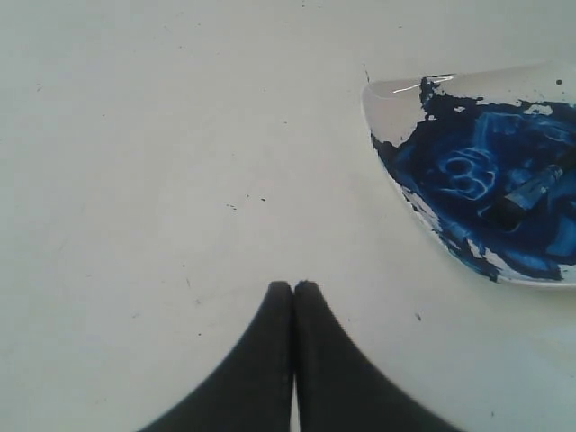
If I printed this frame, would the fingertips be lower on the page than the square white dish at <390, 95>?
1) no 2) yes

2)

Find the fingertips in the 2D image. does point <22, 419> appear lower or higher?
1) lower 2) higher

1)

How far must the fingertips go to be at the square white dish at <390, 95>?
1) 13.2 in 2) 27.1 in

1)

